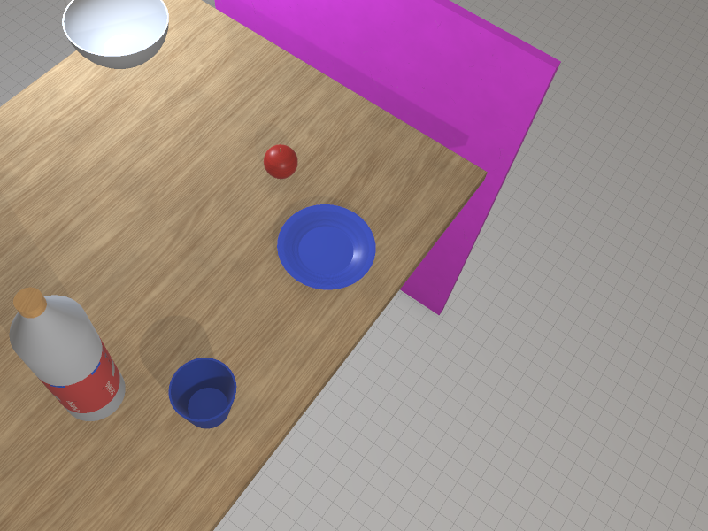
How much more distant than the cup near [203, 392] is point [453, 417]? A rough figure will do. 0.9 meters
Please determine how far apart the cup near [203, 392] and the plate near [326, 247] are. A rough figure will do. 0.3 meters
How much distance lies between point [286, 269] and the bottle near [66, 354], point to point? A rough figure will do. 0.4 meters
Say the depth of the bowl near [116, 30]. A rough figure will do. 1.4 meters
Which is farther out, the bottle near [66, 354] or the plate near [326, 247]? the plate
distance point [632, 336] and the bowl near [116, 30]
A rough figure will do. 1.7 meters
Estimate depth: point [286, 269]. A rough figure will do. 1.1 meters
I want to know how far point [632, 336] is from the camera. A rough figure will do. 2.1 meters
